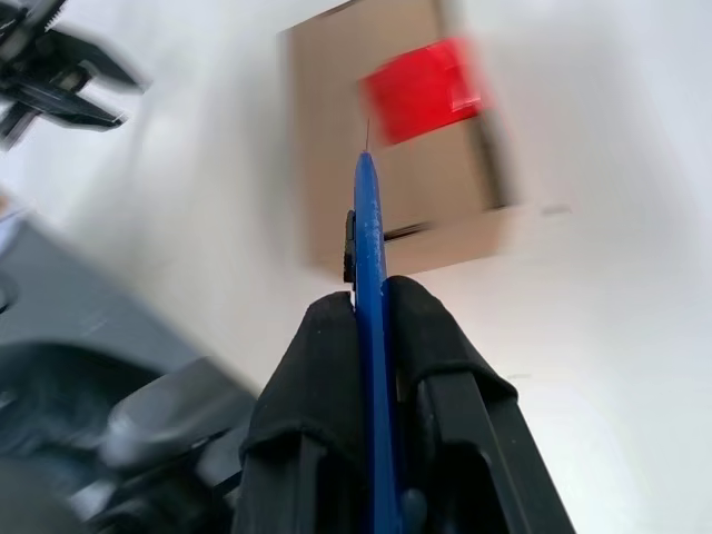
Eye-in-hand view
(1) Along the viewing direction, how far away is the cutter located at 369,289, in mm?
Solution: 82 mm
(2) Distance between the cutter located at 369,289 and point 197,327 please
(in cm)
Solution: 27.4 cm
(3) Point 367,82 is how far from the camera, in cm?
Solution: 23.4 cm
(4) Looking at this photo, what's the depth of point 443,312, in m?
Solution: 0.075 m
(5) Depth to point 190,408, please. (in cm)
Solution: 47.5 cm
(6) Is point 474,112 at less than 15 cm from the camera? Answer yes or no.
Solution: no
